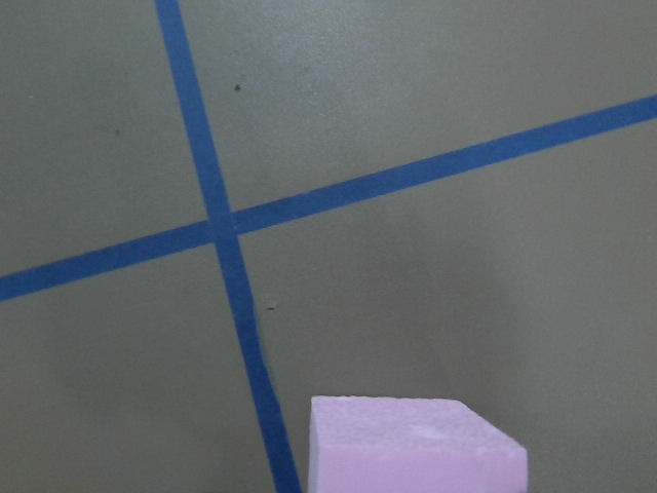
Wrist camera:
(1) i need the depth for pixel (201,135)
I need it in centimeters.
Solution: 20.8 cm.
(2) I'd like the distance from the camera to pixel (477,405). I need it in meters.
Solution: 0.204 m.
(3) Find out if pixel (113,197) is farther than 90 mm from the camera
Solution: Yes.
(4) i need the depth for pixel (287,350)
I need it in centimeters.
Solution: 20.2 cm.
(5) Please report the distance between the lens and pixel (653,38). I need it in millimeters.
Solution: 218 mm.
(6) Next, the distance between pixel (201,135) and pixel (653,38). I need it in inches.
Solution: 8.4 in.
